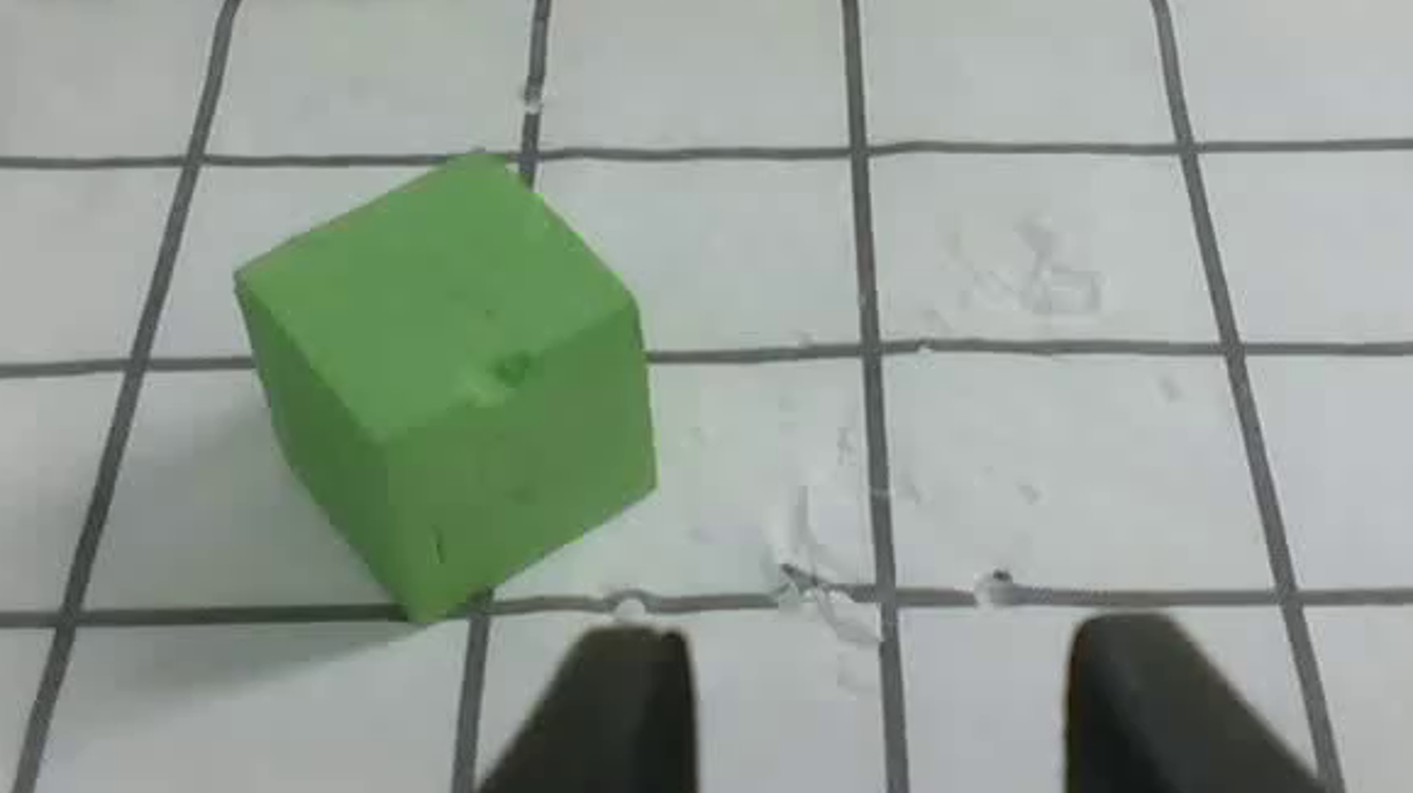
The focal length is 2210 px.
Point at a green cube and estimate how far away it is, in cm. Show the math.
Position in the image: (440, 315)
Endpoints: (365, 206), (553, 548)
Size in the image = sqrt((553 - 365)**2 + (548 - 206)**2) = 390 px
Physical size ~ 4.7 cm
Distance from the camera = focal length * physical size / size in the image = 2210 * 4.7 / 390 = 26.6 cm
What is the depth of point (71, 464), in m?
0.281
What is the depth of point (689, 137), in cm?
32.6
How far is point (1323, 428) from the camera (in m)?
0.285
